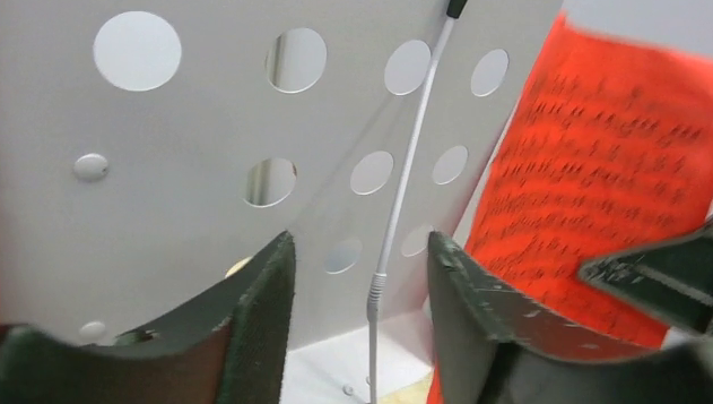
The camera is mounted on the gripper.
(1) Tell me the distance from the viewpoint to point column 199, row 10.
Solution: approximately 4.6 inches
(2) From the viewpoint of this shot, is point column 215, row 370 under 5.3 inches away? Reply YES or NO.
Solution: YES
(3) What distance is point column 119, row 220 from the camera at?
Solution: approximately 5.5 inches
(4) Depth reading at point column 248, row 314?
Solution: approximately 3.4 inches
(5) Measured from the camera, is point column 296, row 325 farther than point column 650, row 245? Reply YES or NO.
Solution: NO
